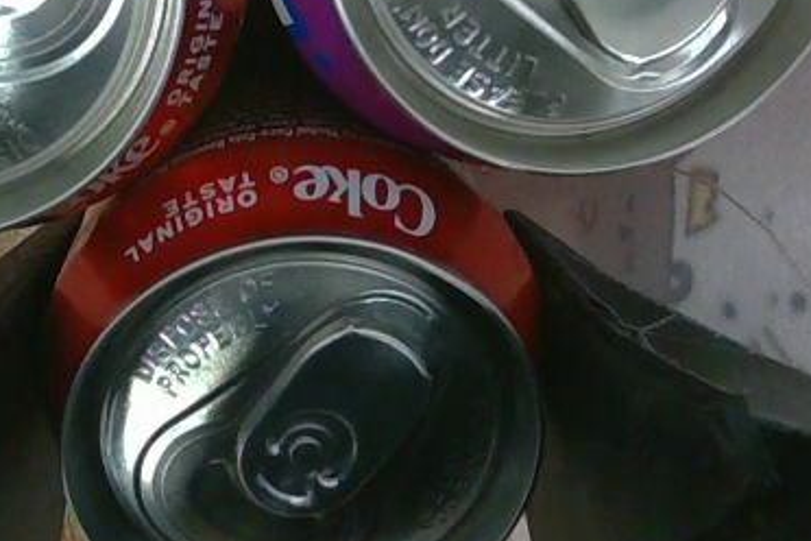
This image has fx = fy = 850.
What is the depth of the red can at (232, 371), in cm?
9.6
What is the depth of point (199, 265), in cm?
9.0
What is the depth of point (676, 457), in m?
0.079
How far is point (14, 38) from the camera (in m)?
0.078
